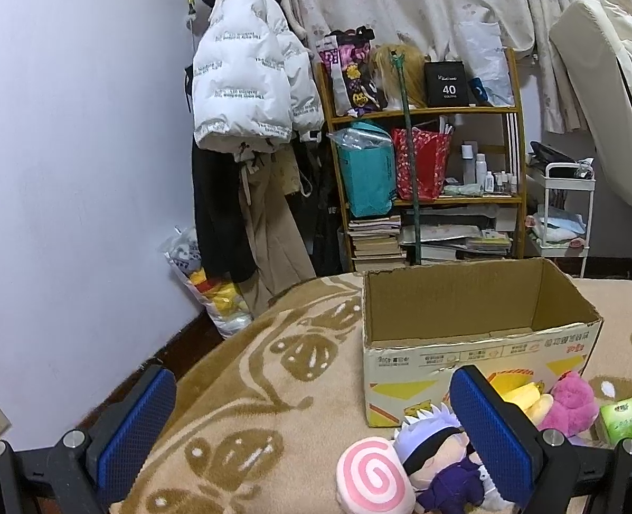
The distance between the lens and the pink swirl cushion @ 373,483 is 200 millimeters.
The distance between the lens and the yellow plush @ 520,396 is 205 millimeters.
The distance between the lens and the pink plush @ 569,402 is 216 millimeters.
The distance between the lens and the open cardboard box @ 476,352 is 239 millimeters.
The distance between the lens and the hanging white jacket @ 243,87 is 780 millimeters.
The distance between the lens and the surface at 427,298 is 384 millimeters.
